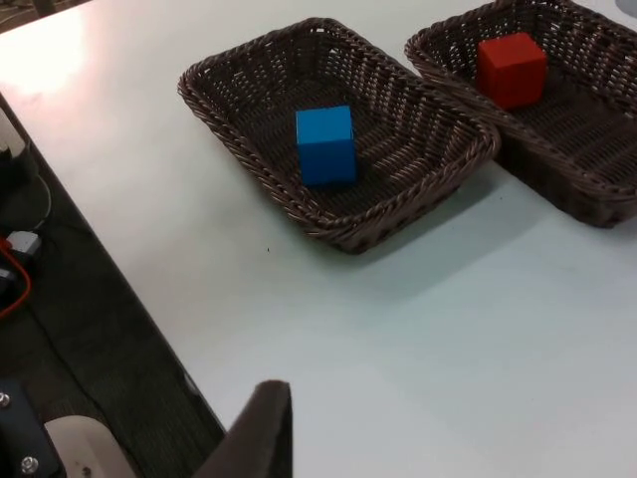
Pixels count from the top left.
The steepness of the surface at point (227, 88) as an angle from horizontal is 70 deg.
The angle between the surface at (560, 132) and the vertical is 90 deg.
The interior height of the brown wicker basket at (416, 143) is 5.4 cm.
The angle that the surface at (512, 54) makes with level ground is 3 deg.
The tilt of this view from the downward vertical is 43 deg.
